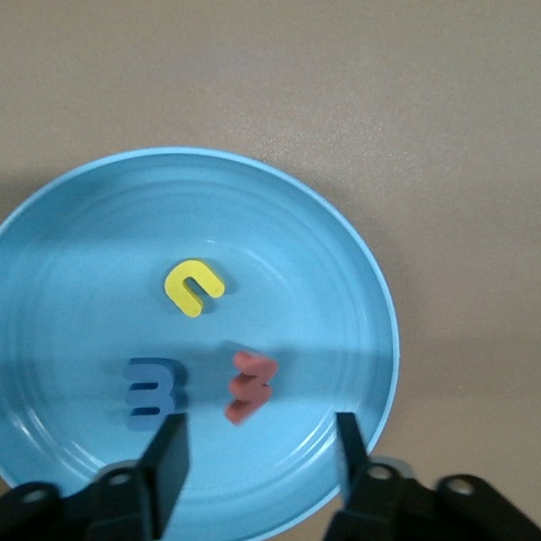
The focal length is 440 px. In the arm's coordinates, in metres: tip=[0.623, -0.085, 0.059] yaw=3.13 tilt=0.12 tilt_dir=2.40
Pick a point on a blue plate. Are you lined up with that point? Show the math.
Blue plate: at (65, 301)
Going straight down, the gripper lands at: (257, 373)
Error right in the picture ≈ -0.088 m
Error up in the picture ≈ 0.039 m
Picture right, in the arm's axes = (cos(yaw), sin(yaw)) = (cos(3.13), sin(3.13)) = (-1.000, 0.012)
Picture up, in the arm's axes = (-sin(yaw), cos(yaw)) = (-0.012, -1.000)
Move = error right × picture right + error up × picture up = -0.088 × (-1.000, 0.012) + 0.039 × (-0.012, -1.000) = (0.088, -0.040) m
New position = tip + move = (0.623, -0.085) + (0.088, -0.040) = (0.711, -0.125) m
Length of the move = √(0.088² + (-0.040)²) = 0.097 m
Lined up (within 0.02 m)? 0.097 ≥ 0.02, so no
